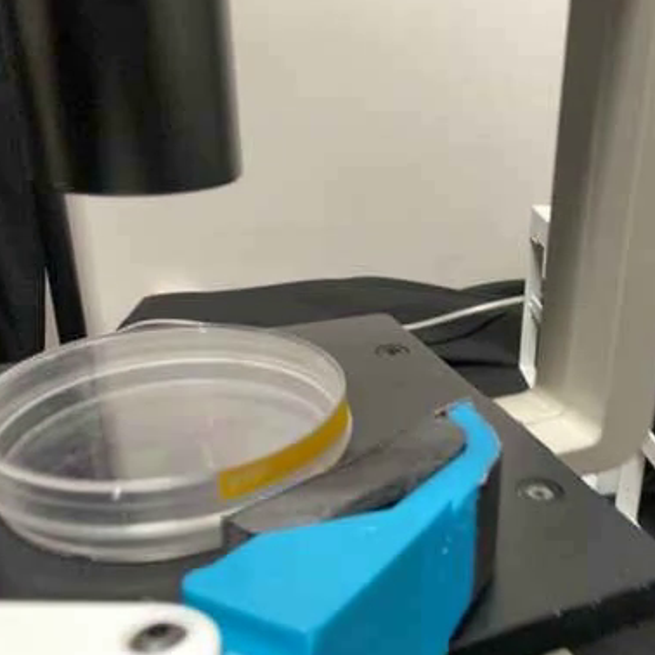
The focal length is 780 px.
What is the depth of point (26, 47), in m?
0.14
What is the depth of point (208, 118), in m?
0.15
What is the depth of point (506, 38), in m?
0.69
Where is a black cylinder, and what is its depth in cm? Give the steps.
Pixel: (122, 23)
Edge pixels: (25, 73), (229, 58)
Span in the image = sqrt((229 - 25)^2 + (73 - 58)^2) = 205 px
Physical span ≈ 3.7 cm
Depth = focal length * physical span / span in the image = 780 * 3.7 / 205 = 14.1 cm
